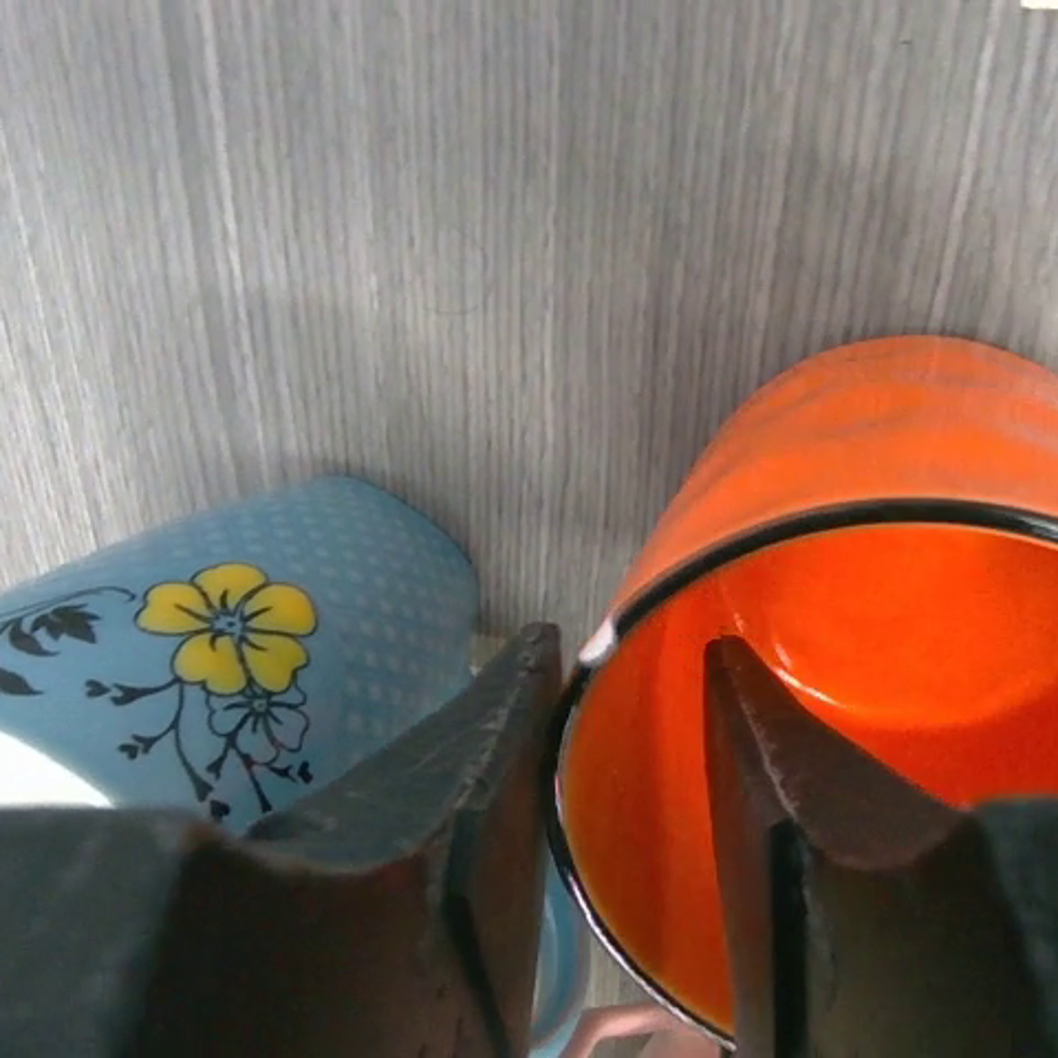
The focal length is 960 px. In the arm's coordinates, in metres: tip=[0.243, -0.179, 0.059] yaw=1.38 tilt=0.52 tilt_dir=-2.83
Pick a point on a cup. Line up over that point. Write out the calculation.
Cup: at (184, 677)
Going straight down, the gripper lands at: (630, 656)
Offset right in the picture ≈ -0.053 m
Offset up in the picture ≈ 0.008 m (measured in the arm's xy plane; from this camera angle, the point appears below the landing spot)
Picture right, in the arm's axes = (cos(yaw), sin(yaw)) = (cos(1.38), sin(1.38)) = (0.190, 0.982)
Picture up, in the arm's axes = (-sin(yaw), cos(yaw)) = (-0.982, 0.190)
Move = offset right * picture right + offset up * picture up = -0.053 * (0.190, 0.982) + 0.008 * (-0.982, 0.190) = (-0.018, -0.051) m
Target = tip + move = (0.243, -0.179) + (-0.018, -0.051) = (0.225, -0.230) m
Distance to move = sqrt((-0.018)^2 + (-0.051)^2) = 0.054 m
Lined up before the move (within 0.02 m)? 0.054 >= 0.02, so no
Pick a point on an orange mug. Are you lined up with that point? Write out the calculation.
Orange mug: at (1054, 583)
Going straight down, the gripper lands at: (630, 656)
Offset right in the picture ≈ 0.067 m
Offset up in the picture ≈ -0.001 m
Picture right, in the arm's axes = (cos(yaw), sin(yaw)) = (cos(1.38), sin(1.38)) = (0.190, 0.982)
Picture up, in the arm's axes = (-sin(yaw), cos(yaw)) = (-0.982, 0.190)
Move = offset right * picture right + offset up * picture up = 0.067 * (0.190, 0.982) + (-0.001) * (-0.982, 0.190) = (0.014, 0.066) m
Target = tip + move = (0.243, -0.179) + (0.014, 0.066) = (0.257, -0.113) m
Distance to move = sqrt(0.014^2 + 0.066^2) = 0.067 m
Lined up (within 0.02 m)? 0.067 >= 0.02, so no
